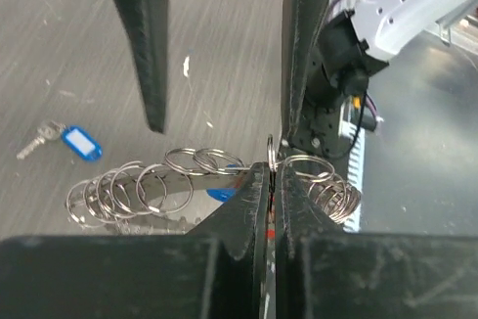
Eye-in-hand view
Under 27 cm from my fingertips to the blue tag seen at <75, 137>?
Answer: no
